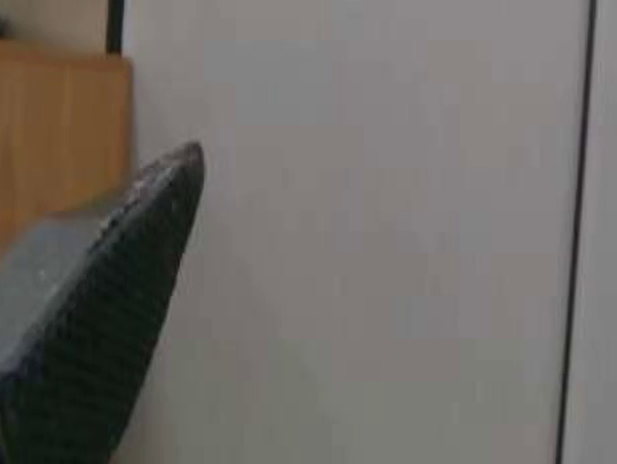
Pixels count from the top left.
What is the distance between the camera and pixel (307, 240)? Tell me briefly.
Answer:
76.2 cm.
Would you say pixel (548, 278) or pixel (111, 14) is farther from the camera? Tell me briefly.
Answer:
The more distant is pixel (111, 14).
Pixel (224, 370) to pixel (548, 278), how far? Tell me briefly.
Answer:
~39.5 cm
